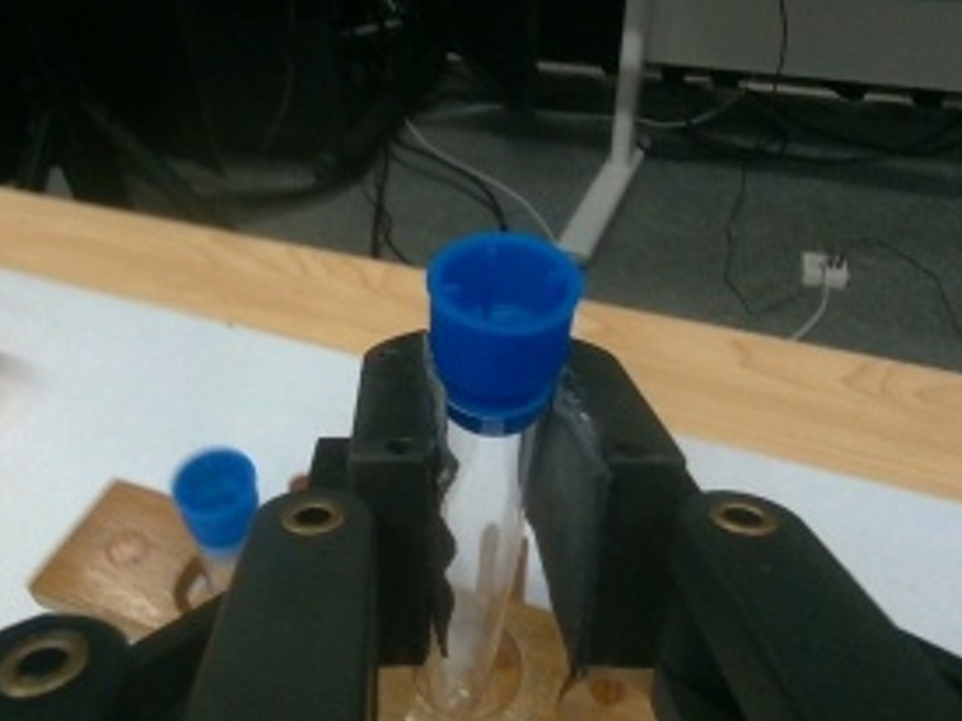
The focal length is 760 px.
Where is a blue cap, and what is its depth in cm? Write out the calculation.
Location: (505, 278)
Endpoints: (505, 236), (505, 432)
Span in the image = 432 - 236 = 196 px
Real span ≈ 2.1 cm
Distance from the camera = focal length × real span / span in the image = 760 × 2.1 / 196 = 8.1 cm
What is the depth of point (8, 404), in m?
0.354
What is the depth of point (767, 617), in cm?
5.7
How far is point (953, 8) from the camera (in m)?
1.250
